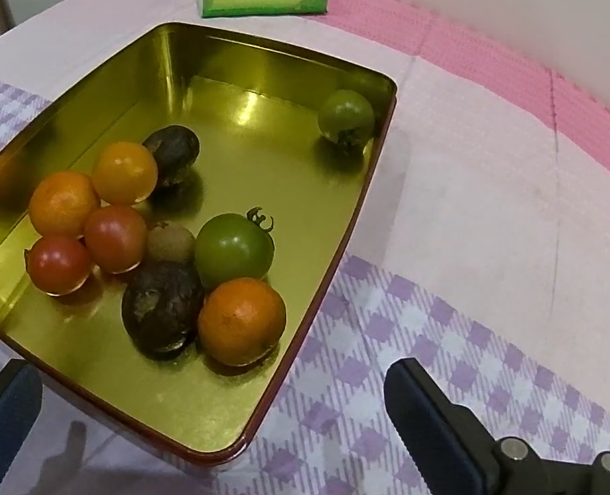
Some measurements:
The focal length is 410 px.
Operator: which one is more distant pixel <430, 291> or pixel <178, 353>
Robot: pixel <430, 291>
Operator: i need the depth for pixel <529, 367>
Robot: The camera is 19.7 cm from pixel <529, 367>.
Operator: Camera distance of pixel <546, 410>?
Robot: It's roughly 18.4 cm from the lens.
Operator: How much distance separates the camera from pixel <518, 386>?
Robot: I'd estimate 19.0 cm.
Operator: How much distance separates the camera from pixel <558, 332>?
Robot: Somewhere near 21.2 cm.
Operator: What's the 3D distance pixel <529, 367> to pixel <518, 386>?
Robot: ~1.4 cm
